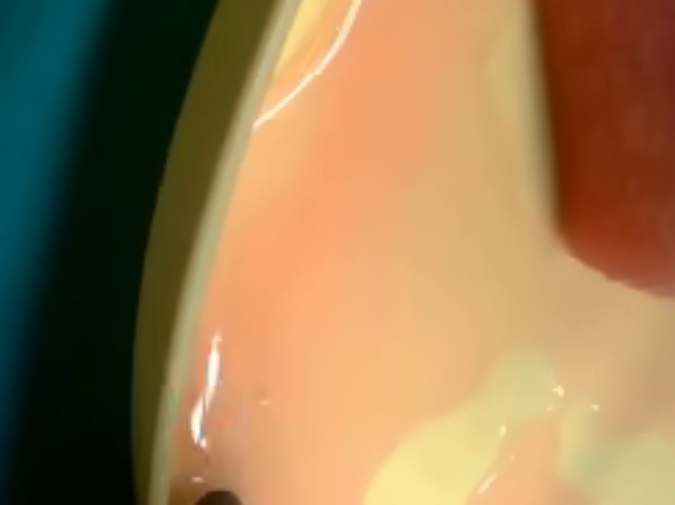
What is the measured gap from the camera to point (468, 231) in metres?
0.103

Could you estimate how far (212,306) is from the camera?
0.281ft

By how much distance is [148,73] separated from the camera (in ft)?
0.250

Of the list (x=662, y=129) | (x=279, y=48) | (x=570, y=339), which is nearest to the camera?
(x=279, y=48)

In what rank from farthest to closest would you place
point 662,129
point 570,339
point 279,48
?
point 570,339
point 662,129
point 279,48

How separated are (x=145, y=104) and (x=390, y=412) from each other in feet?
0.157

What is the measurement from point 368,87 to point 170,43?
21 millimetres

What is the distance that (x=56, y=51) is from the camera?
0.231 feet

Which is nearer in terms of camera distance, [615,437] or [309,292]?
[309,292]

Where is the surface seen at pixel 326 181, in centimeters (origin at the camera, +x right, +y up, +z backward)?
(-0.1, 0.7, -8.9)

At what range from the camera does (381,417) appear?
10.6cm

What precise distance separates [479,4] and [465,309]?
0.034 metres

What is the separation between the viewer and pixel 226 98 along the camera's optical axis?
76 millimetres

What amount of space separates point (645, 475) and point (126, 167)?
0.328 ft

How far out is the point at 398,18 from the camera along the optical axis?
3.43 inches

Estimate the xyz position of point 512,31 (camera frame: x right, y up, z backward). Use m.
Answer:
(0.017, 0.023, -0.096)

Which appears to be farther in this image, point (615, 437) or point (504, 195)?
point (615, 437)

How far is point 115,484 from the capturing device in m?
0.090

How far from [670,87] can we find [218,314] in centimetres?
4.9

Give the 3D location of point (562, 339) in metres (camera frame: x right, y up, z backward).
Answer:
(0.027, -0.011, -0.121)

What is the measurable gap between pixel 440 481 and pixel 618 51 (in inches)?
2.15

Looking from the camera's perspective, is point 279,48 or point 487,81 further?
point 487,81

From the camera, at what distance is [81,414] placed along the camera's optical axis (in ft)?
0.276
